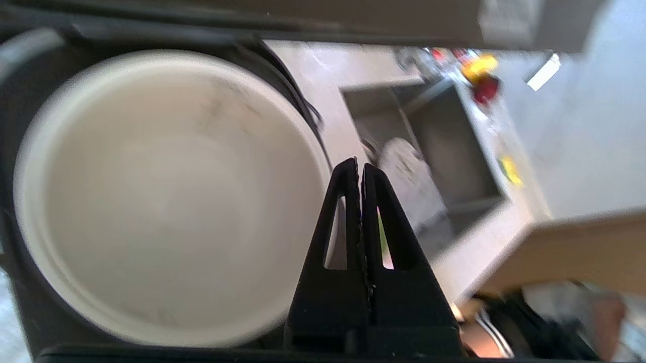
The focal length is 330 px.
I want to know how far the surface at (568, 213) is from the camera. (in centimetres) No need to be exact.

around 91 cm

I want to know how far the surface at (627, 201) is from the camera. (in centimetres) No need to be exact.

around 81 cm

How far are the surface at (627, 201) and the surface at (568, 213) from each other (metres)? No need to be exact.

around 0.13 m

